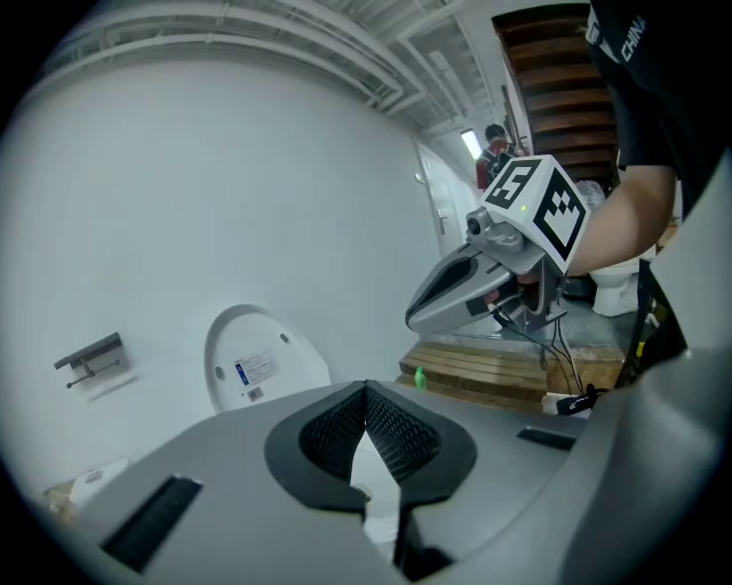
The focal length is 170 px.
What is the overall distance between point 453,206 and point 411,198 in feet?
4.73

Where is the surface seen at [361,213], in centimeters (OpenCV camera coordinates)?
(-4.8, -53.0, 108.1)

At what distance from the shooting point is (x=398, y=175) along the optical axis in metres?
1.42

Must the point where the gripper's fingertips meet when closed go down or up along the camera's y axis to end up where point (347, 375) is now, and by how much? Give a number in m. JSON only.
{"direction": "down", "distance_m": 0.428}

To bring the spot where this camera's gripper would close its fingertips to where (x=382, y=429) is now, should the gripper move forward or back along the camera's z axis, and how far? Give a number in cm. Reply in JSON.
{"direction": "back", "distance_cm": 2.2}

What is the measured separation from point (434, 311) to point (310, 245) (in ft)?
2.62

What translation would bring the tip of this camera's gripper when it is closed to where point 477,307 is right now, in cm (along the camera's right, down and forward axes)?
(8.3, -4.1, 2.2)

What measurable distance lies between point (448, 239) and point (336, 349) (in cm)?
208.3

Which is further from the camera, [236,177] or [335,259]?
[335,259]

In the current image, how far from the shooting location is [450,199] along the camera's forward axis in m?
2.41

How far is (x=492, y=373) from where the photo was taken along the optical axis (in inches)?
36.45

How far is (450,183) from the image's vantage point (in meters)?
2.53

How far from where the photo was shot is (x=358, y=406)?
0.10m

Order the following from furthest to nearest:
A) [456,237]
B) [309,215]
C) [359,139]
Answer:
[456,237]
[359,139]
[309,215]

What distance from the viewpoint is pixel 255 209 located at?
626mm

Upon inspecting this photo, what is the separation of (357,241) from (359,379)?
867 millimetres

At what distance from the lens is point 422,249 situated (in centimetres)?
165.4

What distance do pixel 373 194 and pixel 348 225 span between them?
0.39 meters

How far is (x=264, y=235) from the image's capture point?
2.169 feet

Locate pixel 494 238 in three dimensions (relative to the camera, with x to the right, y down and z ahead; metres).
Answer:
(0.109, -0.048, 0.128)

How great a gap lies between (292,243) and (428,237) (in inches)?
57.72

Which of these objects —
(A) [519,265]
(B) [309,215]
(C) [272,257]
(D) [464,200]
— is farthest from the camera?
(D) [464,200]

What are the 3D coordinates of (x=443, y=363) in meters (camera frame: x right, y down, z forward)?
(0.546, 0.524, 1.175)

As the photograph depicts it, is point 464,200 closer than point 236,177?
No

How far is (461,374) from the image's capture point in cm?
102.1

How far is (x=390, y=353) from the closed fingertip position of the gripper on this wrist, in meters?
1.21

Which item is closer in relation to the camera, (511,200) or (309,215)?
(511,200)
